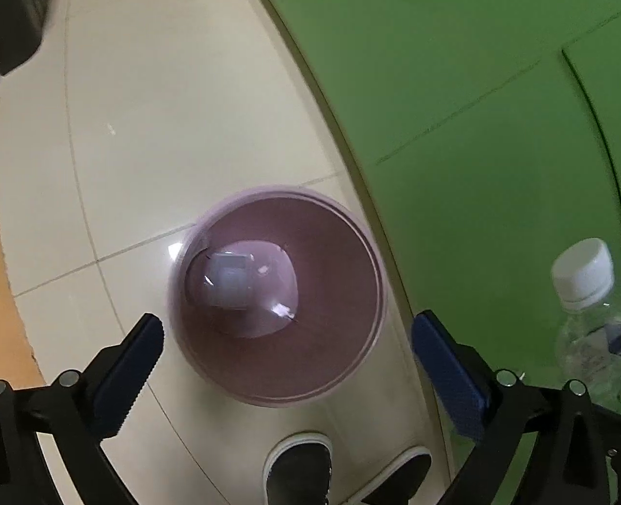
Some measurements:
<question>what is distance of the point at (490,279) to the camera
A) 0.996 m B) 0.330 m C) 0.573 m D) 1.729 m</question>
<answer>B)</answer>
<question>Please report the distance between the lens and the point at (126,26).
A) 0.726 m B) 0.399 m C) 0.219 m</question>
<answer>B)</answer>
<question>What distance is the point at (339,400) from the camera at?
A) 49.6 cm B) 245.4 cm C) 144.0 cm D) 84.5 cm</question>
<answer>A)</answer>
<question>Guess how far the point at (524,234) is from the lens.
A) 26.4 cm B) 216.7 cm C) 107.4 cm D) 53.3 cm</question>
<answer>A)</answer>
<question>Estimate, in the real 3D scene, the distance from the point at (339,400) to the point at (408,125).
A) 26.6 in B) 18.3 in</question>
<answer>B)</answer>
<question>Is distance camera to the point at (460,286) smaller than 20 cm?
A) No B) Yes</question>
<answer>A)</answer>
